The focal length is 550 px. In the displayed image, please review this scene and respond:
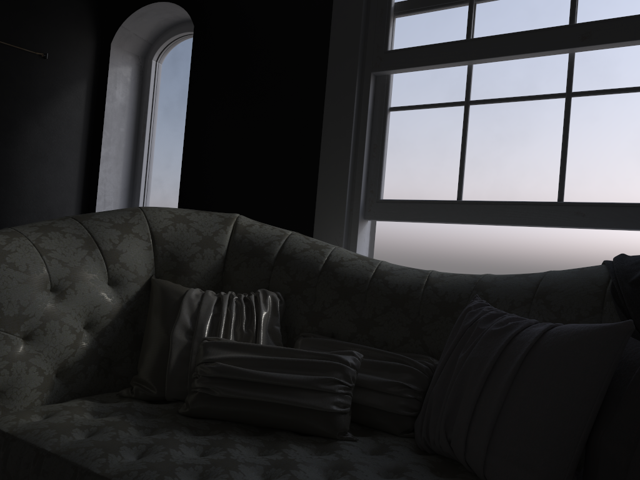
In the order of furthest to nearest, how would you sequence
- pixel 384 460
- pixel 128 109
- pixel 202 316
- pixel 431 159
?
pixel 128 109 → pixel 431 159 → pixel 202 316 → pixel 384 460

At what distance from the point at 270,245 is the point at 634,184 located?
145 centimetres

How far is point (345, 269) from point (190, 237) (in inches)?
25.1

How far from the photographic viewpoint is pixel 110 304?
2.00 m

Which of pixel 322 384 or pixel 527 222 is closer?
pixel 322 384

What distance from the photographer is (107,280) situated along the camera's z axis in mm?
2023

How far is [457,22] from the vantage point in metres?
2.53

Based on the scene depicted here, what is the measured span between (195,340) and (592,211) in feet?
5.28

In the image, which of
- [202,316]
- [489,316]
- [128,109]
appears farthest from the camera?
[128,109]

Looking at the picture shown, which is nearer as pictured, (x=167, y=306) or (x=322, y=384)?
(x=322, y=384)

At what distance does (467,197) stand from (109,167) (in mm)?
2712

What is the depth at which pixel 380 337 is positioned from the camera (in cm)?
194

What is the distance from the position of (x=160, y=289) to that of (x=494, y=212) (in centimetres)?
143

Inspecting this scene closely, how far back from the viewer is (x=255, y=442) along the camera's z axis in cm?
151

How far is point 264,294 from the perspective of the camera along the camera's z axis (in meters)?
2.09

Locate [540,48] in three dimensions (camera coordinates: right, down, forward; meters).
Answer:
(0.92, -0.84, 2.30)

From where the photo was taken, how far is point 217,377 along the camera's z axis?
5.50 feet

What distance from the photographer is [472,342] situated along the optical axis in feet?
5.06

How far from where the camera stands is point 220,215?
2367mm

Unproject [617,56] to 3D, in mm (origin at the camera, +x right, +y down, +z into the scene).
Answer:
(1190, -779, 2218)

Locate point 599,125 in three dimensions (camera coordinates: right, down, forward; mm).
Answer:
(1129, -505, 2236)

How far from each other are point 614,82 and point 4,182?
3.44 metres
